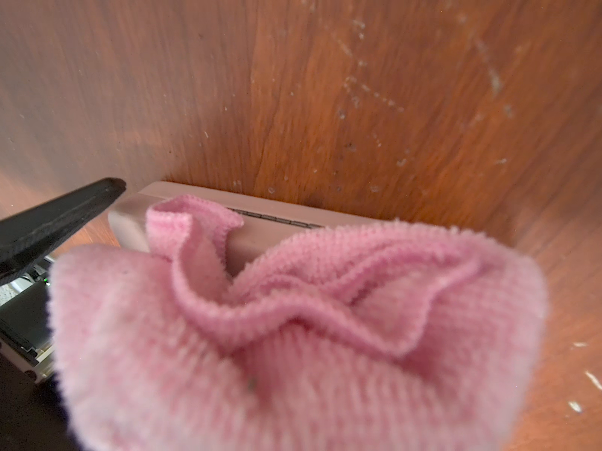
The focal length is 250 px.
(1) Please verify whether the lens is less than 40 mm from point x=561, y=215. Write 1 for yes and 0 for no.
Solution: 0
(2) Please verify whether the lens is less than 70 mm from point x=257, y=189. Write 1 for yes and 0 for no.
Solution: 0
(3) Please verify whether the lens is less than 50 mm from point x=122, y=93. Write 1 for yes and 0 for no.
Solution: 0
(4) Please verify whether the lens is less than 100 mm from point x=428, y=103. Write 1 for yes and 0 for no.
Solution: 1
